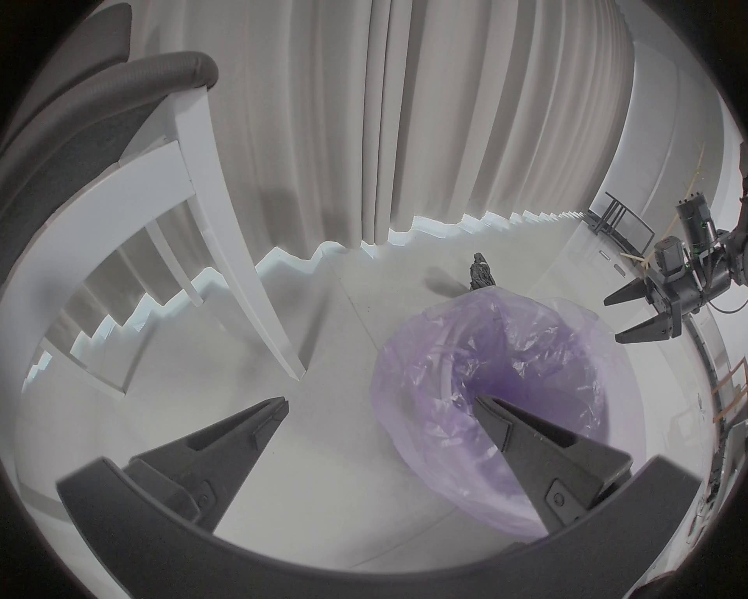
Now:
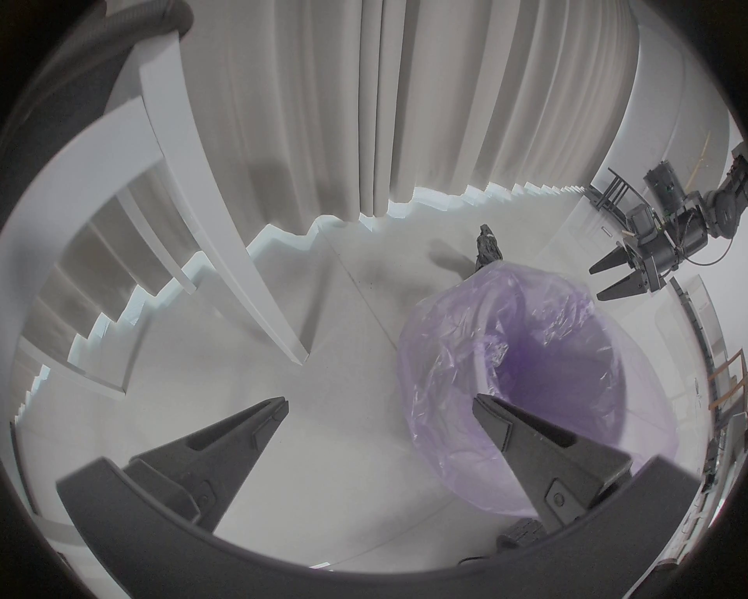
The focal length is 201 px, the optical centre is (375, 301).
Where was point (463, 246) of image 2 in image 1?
[459, 274]
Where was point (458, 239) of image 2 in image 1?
[454, 266]
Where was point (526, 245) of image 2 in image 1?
[522, 271]
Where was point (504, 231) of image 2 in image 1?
[500, 259]
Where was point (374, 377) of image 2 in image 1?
[367, 396]
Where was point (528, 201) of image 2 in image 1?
[526, 229]
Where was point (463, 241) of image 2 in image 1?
[459, 268]
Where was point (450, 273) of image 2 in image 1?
[445, 299]
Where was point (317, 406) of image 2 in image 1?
[311, 421]
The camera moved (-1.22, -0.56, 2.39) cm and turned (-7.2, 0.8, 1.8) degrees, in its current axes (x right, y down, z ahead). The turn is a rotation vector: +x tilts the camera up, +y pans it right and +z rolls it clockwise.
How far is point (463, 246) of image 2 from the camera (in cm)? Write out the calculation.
Same point in image 1: (459, 274)
Lens distortion: small
Corrected for the turn = (459, 274) rotated by (7.2, -0.8, -1.8) degrees = (457, 245)
Shift in x = 457 - 463 = -6 px, too small to triangulate
Depth ≈ 57.4 cm
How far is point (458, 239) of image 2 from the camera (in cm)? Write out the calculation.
Same point in image 1: (454, 266)
Lens distortion: small
Corrected for the turn = (454, 266) rotated by (7.2, -0.8, -1.8) degrees = (452, 237)
Shift in x = 452 - 458 = -6 px, too small to triangulate
Depth ≈ 59.4 cm
